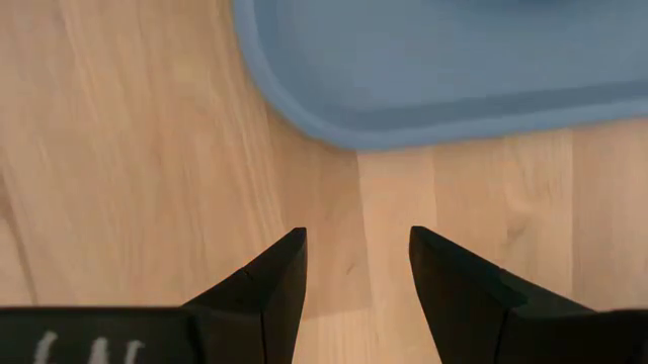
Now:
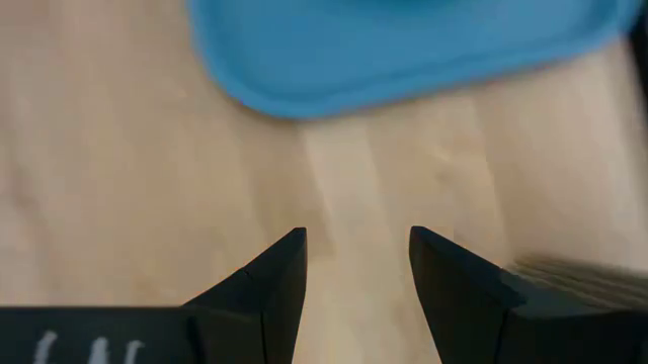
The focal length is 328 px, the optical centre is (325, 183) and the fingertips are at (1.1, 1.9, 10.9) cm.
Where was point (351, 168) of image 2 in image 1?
[410, 213]
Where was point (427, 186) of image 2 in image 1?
[495, 240]
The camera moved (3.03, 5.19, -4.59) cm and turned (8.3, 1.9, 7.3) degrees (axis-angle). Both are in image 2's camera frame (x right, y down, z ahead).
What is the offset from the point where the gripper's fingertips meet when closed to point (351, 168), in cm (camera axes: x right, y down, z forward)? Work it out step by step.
Match in image 1: (410, 213)
Lens distortion: small
Without the rotation = (410, 213) rotated by (-8.3, -1.9, -7.3) degrees = (406, 251)
Disparity in y = 251 - 168 = 83 px
Pixels from centre = 251 - 183 = 68 px
Depth = (focal length · move down - pixels from centre · move ahead) / disparity = (328 · 5.19 - 68 · (-4.59)) / 83 = (1702.32 - (-312.12)) / 83 = 2014.44 / 83 = 24.3 cm
Right of the camera = (x - centre x) · depth / focal length = (351 - 325) · 24.3 / 328 = 1.9 cm
Down from the camera = (y - centre y) · depth / focal length = (168 - 183) · 24.3 / 328 = -1.1 cm
From the fingertips = (right, down, depth) - fingertips = (1.9, -1.1, 24.3) - (1.1, 1.9, 10.9) = (0.8, -3.0, 13.4) cm
Would the fingertips close on that exact spot? no
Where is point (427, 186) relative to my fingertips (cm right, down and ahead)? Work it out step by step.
Match in image 1: (495, 240)
Lens distortion: small
Without the rotation = (495, 240) rotated by (-8.3, -1.9, -7.3) degrees = (495, 267)
Disparity in y = 267 - 186 = 81 px
Pixels from centre = 267 - 183 = 84 px
Depth = (focal length · move down - pixels from centre · move ahead) / disparity = (328 · 5.19 - 84 · (-4.59)) / 81 = (1702.32 - (-385.56)) / 81 = 2087.88 / 81 = 25.8 cm
Right of the camera = (x - centre x) · depth / focal length = (427 - 325) · 25.8 / 328 = 8.0 cm
Down from the camera = (y - centre y) · depth / focal length = (186 - 183) · 25.8 / 328 = 0.2 cm
From the fingertips = (right, down, depth) - fingertips = (8.0, 0.2, 25.8) - (1.1, 1.9, 10.9) = (6.9, -1.7, 14.9) cm
Would the fingertips close on that exact spot? no
